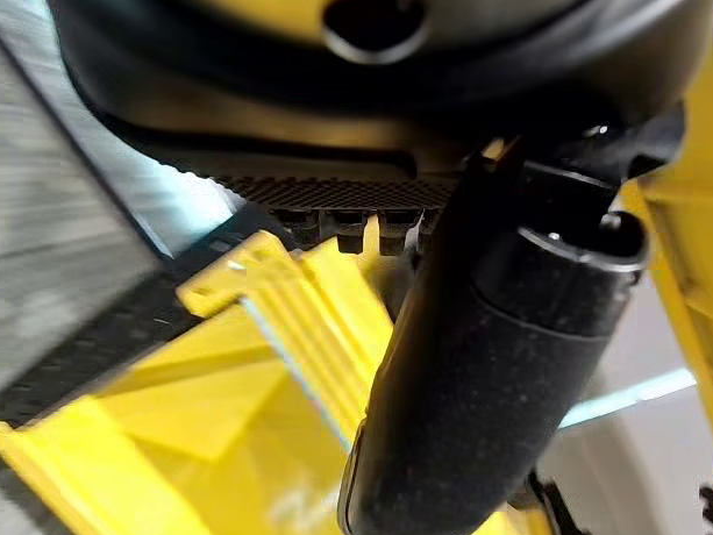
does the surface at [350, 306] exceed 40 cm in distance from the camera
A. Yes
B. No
B.
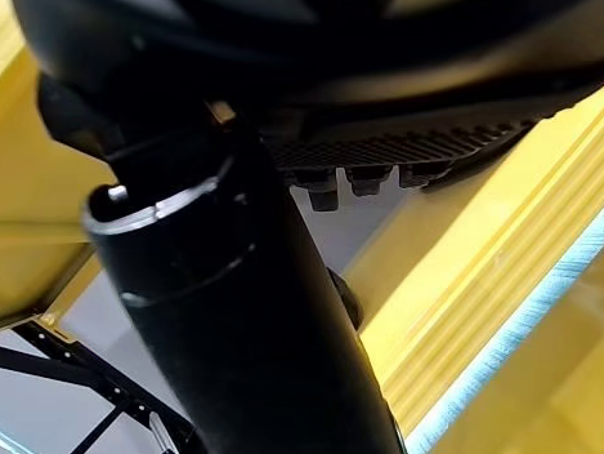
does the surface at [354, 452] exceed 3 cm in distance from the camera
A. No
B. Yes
B.
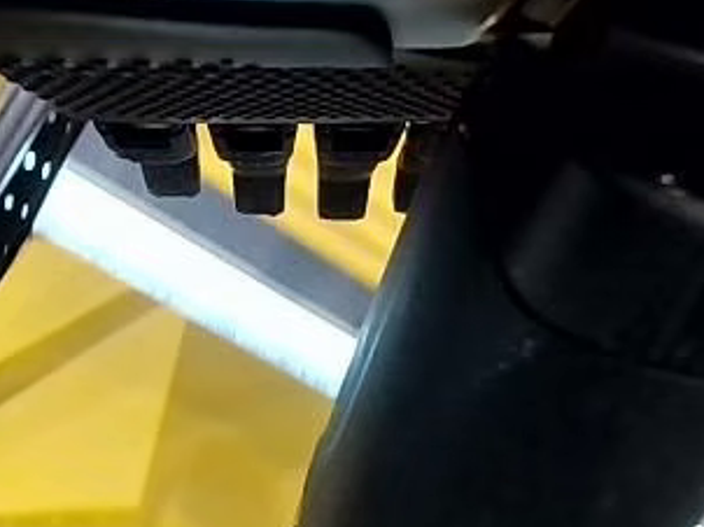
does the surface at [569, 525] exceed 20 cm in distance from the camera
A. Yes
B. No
B.
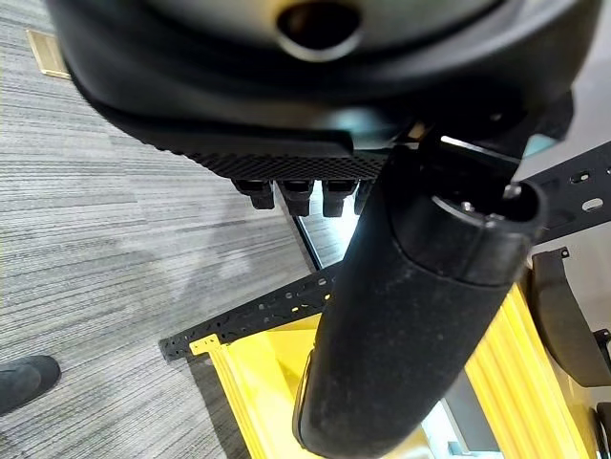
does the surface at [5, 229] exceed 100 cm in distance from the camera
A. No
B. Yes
A.
